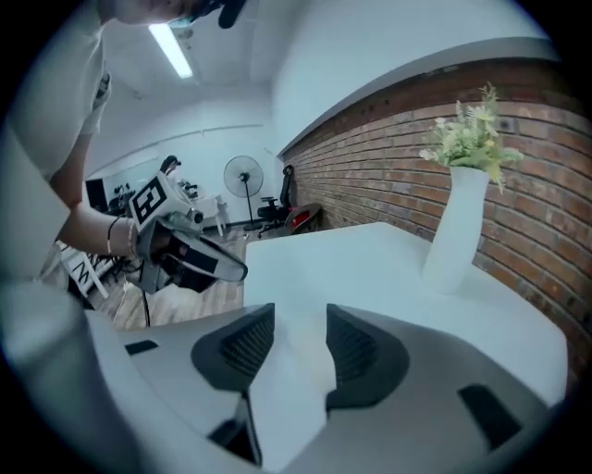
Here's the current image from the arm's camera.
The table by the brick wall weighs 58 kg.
The spot at pixel (255, 205) or the brick wall at (388, 158), farther from camera? Use a full sentence. Answer: Measured from the camera, the farther of the spot at pixel (255, 205) and the brick wall at (388, 158) is the spot at pixel (255, 205).
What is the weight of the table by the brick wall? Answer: The table weighs 58 kg.
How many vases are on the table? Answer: There is one vase on the table.
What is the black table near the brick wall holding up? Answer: The table is white, not black, and it is holding up a vase of flowers.
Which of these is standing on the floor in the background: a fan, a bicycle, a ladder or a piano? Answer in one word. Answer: Fan
